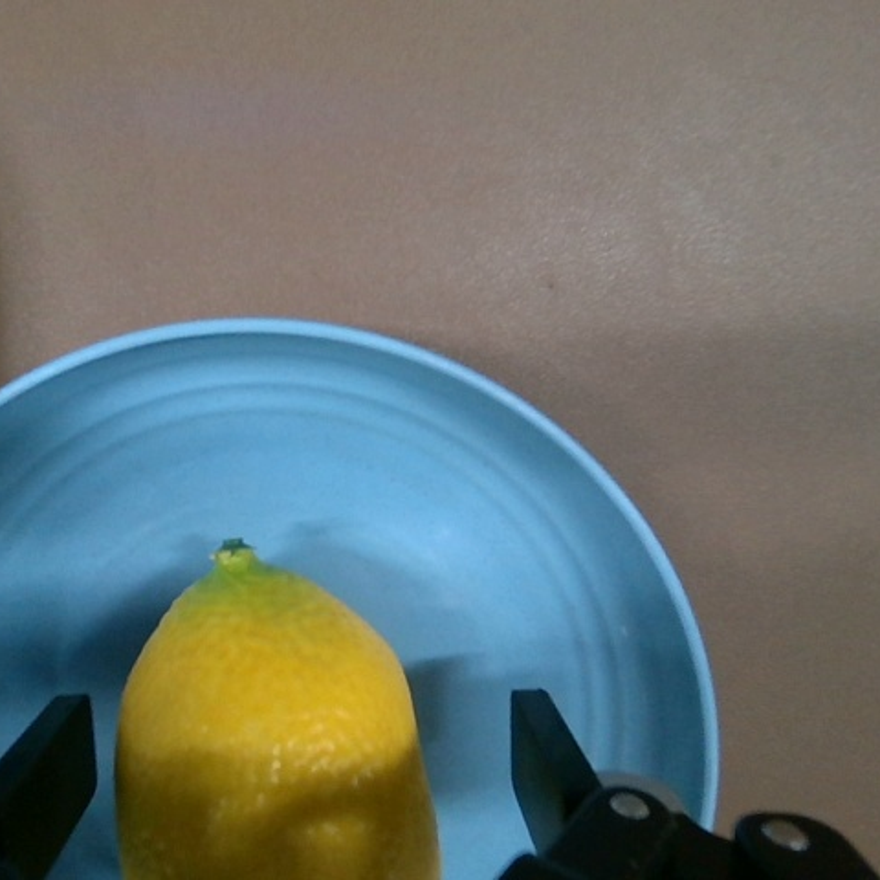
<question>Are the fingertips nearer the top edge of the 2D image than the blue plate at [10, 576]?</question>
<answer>no</answer>
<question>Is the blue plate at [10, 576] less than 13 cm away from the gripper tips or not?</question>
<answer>yes</answer>
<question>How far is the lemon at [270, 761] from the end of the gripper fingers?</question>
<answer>approx 1.9 in</answer>
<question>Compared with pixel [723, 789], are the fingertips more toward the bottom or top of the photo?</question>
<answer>top</answer>
